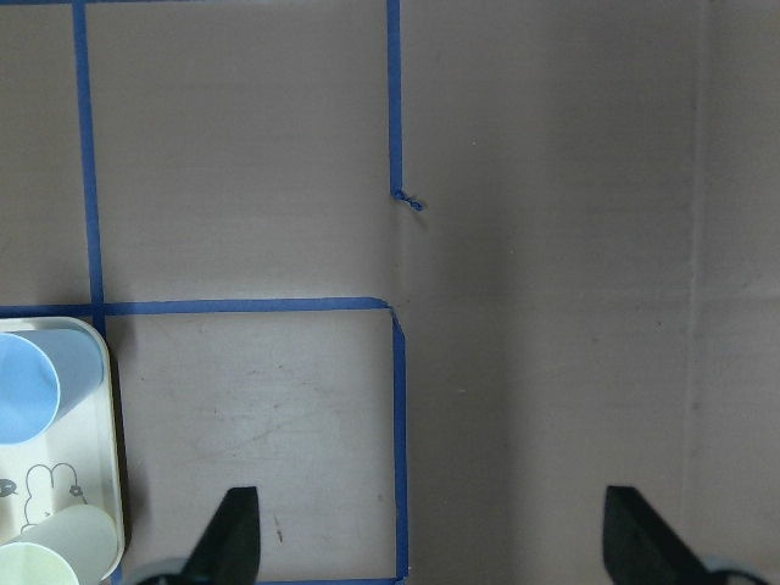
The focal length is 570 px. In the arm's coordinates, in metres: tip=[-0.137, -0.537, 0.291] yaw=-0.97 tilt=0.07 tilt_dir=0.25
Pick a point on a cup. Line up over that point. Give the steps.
Cup: at (33, 390)
Going straight down, the gripper lands at: (402, 348)
Error right in the image ≈ -0.288 m
Error up in the image ≈ -0.022 m
Image right, in the arm's axes = (cos(yaw), sin(yaw)) = (cos(-0.97), sin(-0.97)) = (0.565, -0.825)
Image up, in the arm's axes = (-sin(yaw), cos(yaw)) = (0.825, 0.565)
Move = error right * image right + error up * image up = -0.288 * (0.565, -0.825) + (-0.022) * (0.825, 0.565) = (-0.181, 0.225) m
New position = tip + move = (-0.137, -0.537) + (-0.181, 0.225) = (-0.318, -0.312) m
Length of the move = sqrt((-0.181)^2 + 0.225^2) = 0.289 m
Already lined up (within 0.02 m)? 0.289 >= 0.02, so no
